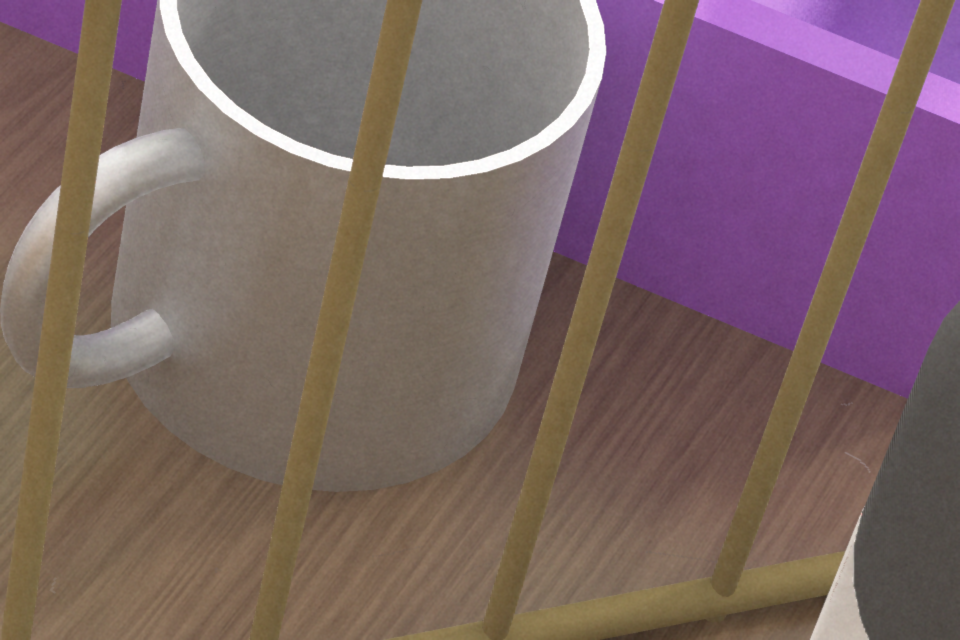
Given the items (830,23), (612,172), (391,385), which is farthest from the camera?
(830,23)

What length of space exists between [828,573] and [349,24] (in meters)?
0.144

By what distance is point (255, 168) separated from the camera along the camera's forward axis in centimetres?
64.9

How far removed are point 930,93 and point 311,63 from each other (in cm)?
12.4

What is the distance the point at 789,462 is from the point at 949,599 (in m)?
0.245

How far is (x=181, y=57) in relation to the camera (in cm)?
65.3

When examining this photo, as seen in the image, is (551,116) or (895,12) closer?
(551,116)

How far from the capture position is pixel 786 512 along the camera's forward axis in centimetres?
72.4

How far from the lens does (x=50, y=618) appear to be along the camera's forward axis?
0.675 m

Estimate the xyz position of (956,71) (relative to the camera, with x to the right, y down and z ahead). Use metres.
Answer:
(0.107, -0.056, 0.816)

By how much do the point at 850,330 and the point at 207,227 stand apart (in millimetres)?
148

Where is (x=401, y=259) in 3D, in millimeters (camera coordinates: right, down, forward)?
(-14, -11, 659)

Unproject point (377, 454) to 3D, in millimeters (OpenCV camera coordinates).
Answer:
(-20, 26, 701)

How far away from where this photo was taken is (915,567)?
0.493 m

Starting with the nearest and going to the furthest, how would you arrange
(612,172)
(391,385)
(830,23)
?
(391,385), (612,172), (830,23)

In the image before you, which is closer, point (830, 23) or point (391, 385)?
point (391, 385)

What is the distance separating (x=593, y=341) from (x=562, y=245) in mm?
142

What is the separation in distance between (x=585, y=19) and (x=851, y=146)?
6.5 centimetres

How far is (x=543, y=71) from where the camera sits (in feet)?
2.308

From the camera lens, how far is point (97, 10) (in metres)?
0.516

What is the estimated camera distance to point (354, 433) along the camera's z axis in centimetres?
69.4

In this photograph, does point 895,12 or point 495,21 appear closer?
point 495,21

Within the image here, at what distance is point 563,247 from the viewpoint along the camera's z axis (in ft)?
2.489
